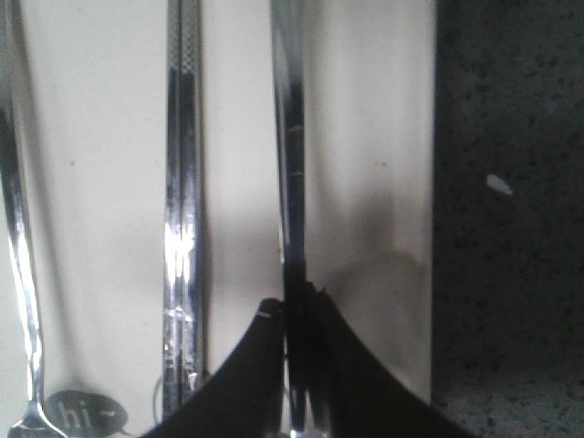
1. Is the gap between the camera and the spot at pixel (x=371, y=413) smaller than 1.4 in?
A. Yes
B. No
B.
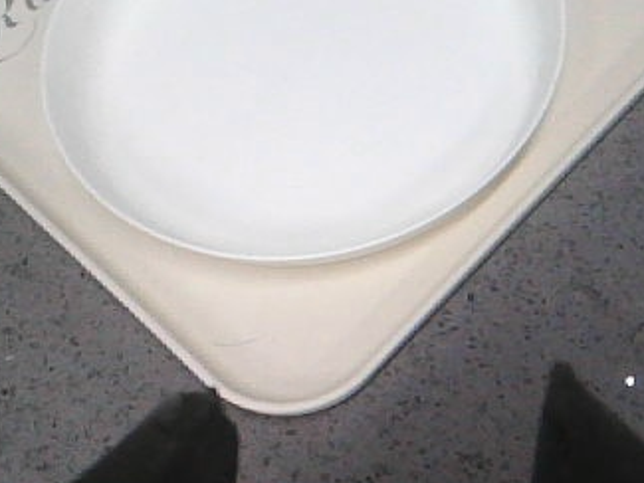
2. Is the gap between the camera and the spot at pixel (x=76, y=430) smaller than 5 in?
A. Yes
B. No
B.
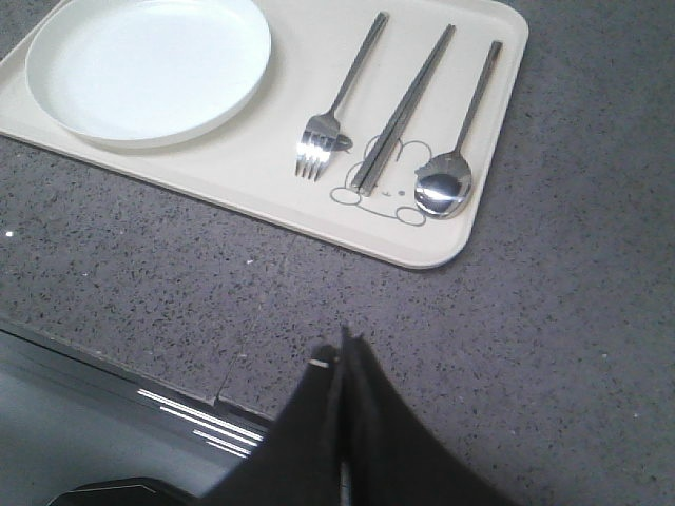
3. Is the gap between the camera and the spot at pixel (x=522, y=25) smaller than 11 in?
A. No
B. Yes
A.
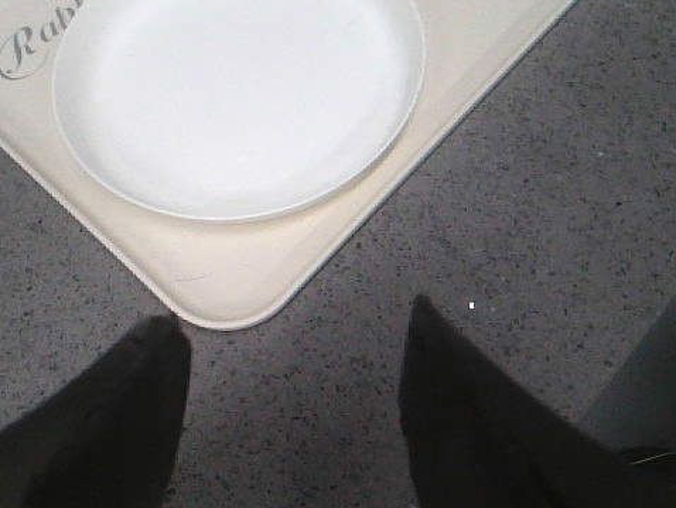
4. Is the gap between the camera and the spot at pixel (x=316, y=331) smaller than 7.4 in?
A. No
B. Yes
A.
